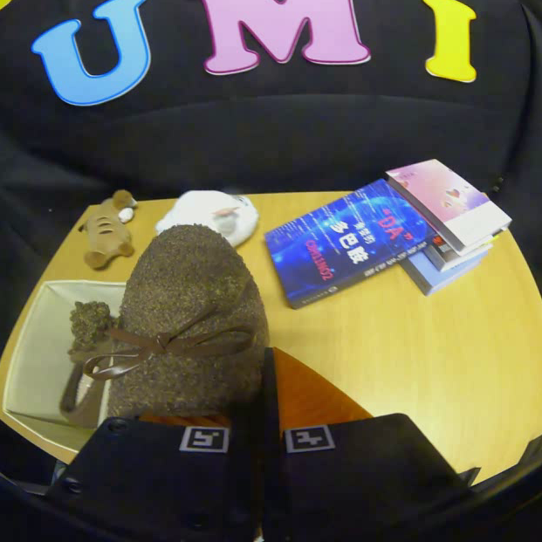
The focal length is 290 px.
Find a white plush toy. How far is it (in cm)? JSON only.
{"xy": [211, 215], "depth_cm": 51.4}
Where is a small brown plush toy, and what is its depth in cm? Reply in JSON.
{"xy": [108, 232], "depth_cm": 62.6}
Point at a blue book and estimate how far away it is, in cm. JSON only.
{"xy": [346, 243], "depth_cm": 46.4}
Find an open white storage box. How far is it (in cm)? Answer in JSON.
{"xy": [37, 350], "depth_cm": 31.5}
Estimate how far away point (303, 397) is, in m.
0.093
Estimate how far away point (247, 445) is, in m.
0.061
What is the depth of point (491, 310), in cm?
37.1
